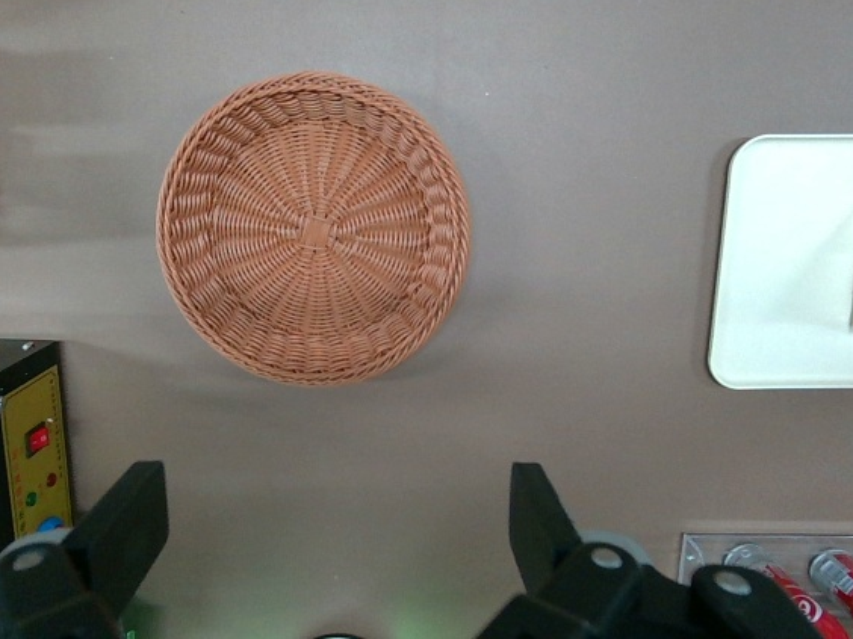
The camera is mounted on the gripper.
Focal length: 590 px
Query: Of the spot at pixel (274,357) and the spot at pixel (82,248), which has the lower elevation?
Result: spot at pixel (82,248)
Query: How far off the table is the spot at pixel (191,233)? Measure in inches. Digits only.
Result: 1.2
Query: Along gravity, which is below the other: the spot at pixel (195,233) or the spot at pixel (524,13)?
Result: spot at pixel (524,13)
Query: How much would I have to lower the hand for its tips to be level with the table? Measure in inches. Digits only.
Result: 17.7
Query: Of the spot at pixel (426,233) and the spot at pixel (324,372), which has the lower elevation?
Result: spot at pixel (426,233)
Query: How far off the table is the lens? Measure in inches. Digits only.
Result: 23.6
